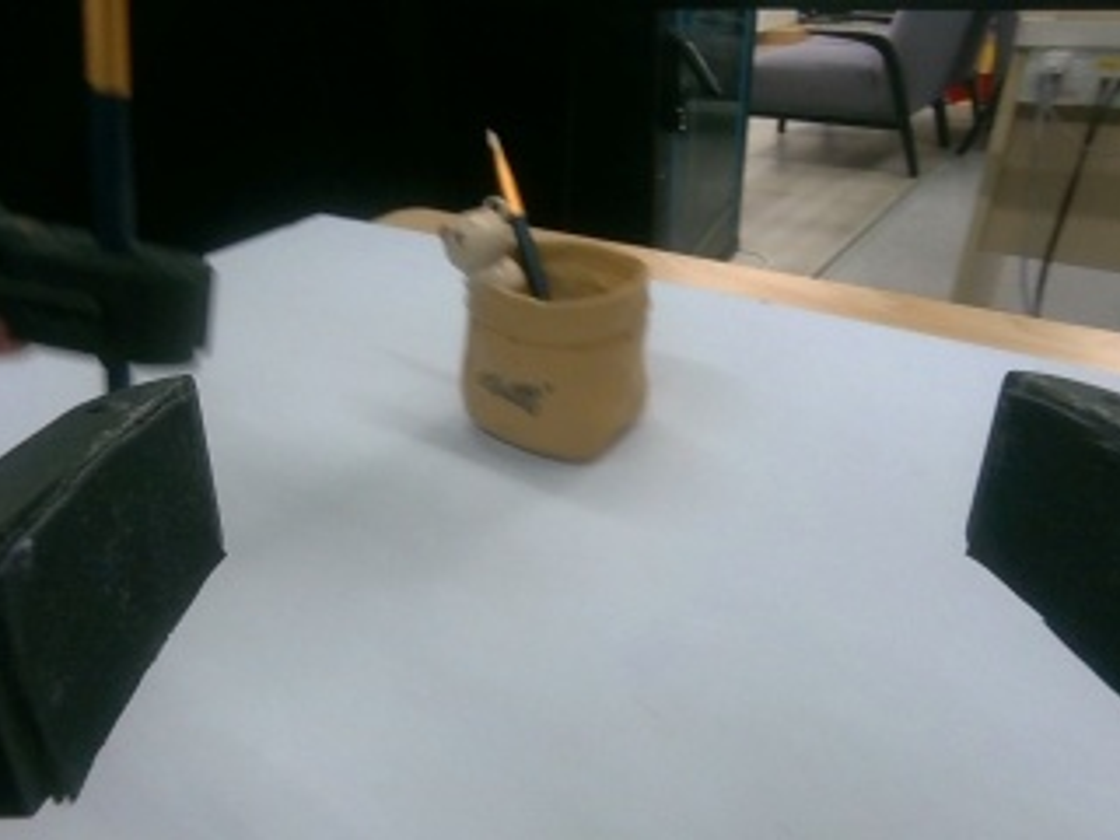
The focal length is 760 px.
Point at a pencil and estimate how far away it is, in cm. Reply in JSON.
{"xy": [537, 274], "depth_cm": 33.4}
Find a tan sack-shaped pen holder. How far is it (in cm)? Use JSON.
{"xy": [551, 362], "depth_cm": 30.7}
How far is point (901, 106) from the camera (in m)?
2.984
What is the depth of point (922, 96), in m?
3.167
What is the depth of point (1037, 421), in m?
0.076
